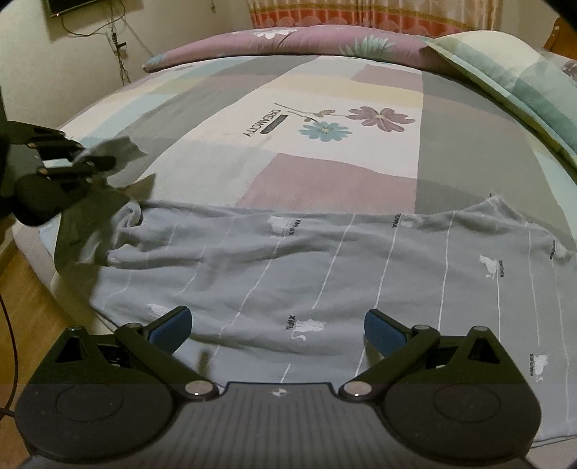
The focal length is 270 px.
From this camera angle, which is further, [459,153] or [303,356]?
[459,153]

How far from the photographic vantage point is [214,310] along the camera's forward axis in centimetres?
18.6

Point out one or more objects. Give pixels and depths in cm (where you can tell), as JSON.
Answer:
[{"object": "pillow", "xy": [505, 72]}, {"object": "grey garment", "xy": [325, 274], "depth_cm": 19.4}, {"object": "bed", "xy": [325, 180], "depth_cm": 27.5}]

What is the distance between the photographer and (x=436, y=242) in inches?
7.82

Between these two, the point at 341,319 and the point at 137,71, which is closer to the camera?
the point at 341,319

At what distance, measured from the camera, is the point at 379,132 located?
342mm

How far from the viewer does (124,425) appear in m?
0.038

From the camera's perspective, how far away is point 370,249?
20.3 centimetres

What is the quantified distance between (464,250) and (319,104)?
35.6cm

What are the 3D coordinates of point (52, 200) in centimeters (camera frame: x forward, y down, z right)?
(15.0, -3.7, -17.4)

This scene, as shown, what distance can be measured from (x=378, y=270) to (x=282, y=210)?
105mm

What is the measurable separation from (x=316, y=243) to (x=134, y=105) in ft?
2.342

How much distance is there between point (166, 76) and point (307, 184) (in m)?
0.929

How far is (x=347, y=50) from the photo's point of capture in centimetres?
68.8

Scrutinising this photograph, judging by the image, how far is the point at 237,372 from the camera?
0.157 metres

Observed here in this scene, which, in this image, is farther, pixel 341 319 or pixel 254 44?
pixel 254 44

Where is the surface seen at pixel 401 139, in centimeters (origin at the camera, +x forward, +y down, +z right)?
(32.5, -15.2, 17.1)

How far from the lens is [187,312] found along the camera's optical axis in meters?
0.126
